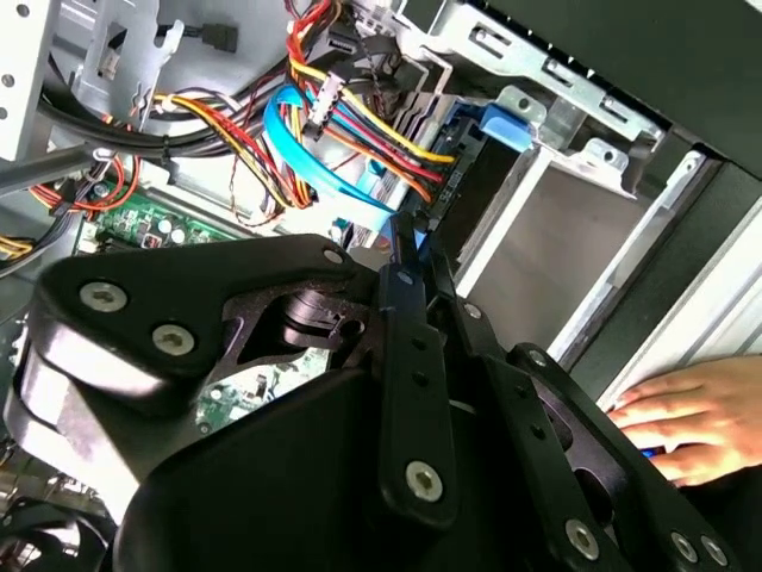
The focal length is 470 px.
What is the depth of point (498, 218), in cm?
17.3
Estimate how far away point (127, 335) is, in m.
0.07
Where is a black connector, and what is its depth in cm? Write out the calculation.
Location: (220, 36)
Edges: (202, 33), (237, 40)
Span in pixels = sqrt((237 - 202)^2 + (40 - 33)^2) = 36 px
Actual span ≈ 2.0 cm
Depth = focal length * actual span / span in pixels = 470 * 2.0 / 36 = 26.1 cm
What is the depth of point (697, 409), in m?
0.37
